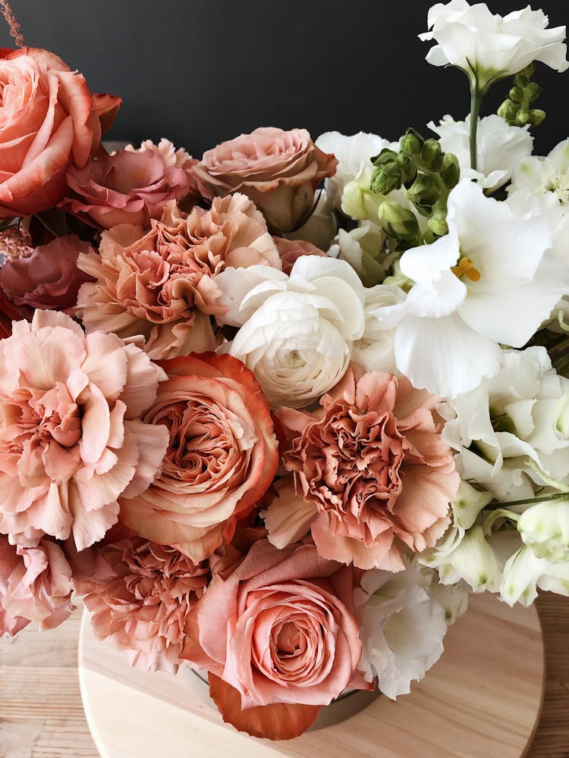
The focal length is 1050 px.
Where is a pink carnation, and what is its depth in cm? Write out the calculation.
Location: (366, 474)
Endpoints: (335, 559), (400, 378)
Apparent size = √((400 - 335)² + (559 - 378)²) = 192 px
Real size ≈ 7.0 cm
Depth = focal length × real size / apparent size = 1050 × 7.0 / 192 = 38.3 cm
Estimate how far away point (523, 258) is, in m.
0.354
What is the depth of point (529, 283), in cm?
36.1
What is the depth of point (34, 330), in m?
0.365
